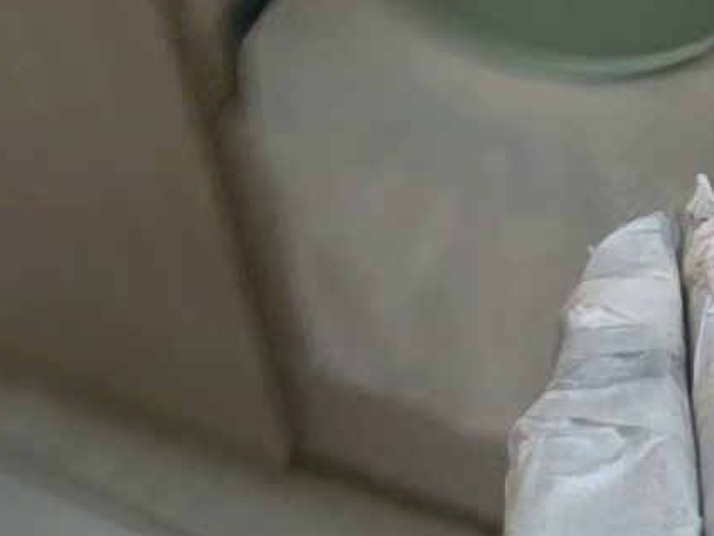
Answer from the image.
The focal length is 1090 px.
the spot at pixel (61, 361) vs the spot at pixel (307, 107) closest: The spot at pixel (307, 107).
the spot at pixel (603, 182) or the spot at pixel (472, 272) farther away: The spot at pixel (472, 272).
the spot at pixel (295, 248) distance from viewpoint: 577 mm.
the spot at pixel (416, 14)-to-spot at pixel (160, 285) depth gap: 189 mm.
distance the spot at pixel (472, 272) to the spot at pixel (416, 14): 128 mm.
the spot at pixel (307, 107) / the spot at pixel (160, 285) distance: 199 mm.
